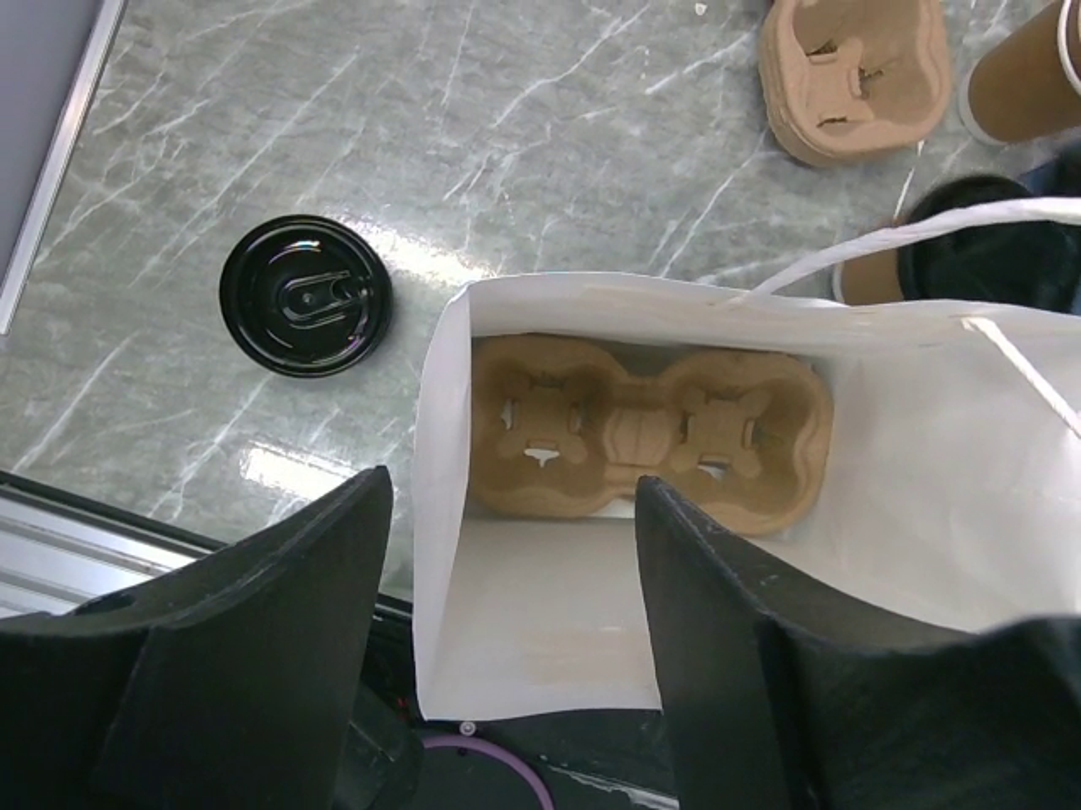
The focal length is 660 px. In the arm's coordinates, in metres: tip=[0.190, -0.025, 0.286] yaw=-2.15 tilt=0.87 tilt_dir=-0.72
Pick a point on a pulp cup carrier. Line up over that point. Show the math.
Pulp cup carrier: at (649, 449)
Spot straight below the gripper: (461, 425)
Offset right in the image: about 0.109 m
Offset up in the image: about -0.012 m
Image right, in the arm's axes = (cos(yaw), sin(yaw)) = (cos(-2.15), sin(-2.15)) = (-0.547, -0.837)
Image up, in the arm's axes = (-sin(yaw), cos(yaw)) = (0.837, -0.547)
Move = offset right * image right + offset up * image up = 0.109 * (-0.547, -0.837) + (-0.012) * (0.837, -0.547) = (-0.070, -0.085) m
New position = tip + move = (0.190, -0.025) + (-0.070, -0.085) = (0.120, -0.110) m
Distance to move = sqrt((-0.070)^2 + (-0.085)^2) = 0.110 m
Already lined up (within 0.02 m)? 0.110 >= 0.02, so no
